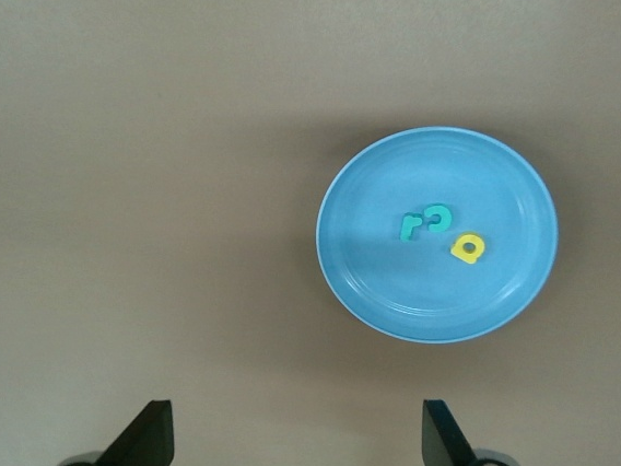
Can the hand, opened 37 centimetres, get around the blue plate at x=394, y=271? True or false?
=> True
